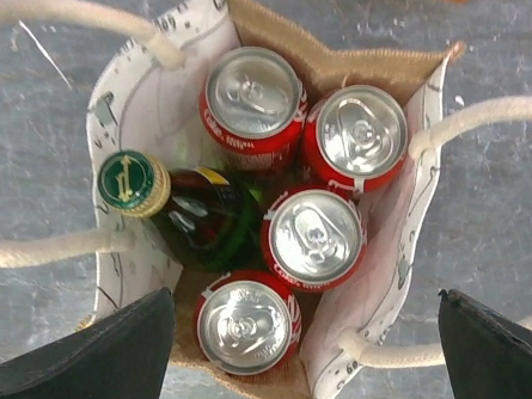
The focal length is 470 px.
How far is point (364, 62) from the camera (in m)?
0.240
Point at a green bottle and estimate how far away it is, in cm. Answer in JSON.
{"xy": [203, 210], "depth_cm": 25.4}
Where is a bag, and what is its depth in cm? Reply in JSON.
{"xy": [141, 109], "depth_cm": 27.0}
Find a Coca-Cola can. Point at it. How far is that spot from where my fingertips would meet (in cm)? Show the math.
Where the fingertips would meet: at (304, 306), depth: about 14.9 cm
Coca-Cola can: at (254, 102), depth: about 26.5 cm
Forward = object depth - fingertip depth = 26.5 - 14.9 = 11.6 cm
Right of the fingertips: about -3.0 cm
Down from the fingertips: about -10.3 cm
Total distance = sqrt(forward^2 + right^2 + down^2) = sqrt(11.6^2 + (-3.0)^2 + (-10.3)^2) = 15.8 cm
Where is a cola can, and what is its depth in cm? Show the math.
Location: (248, 324)
Edges: (202, 348), (292, 294)
Span in the image = sqrt((292 - 202)^2 + (348 - 294)^2) = 105 px
Physical span: about 6.0 cm
Distance from the camera = focal length * physical span / span in the image = 470 * 6.0 / 105 = 26.9 cm
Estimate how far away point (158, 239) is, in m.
0.295
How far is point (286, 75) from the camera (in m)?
0.267
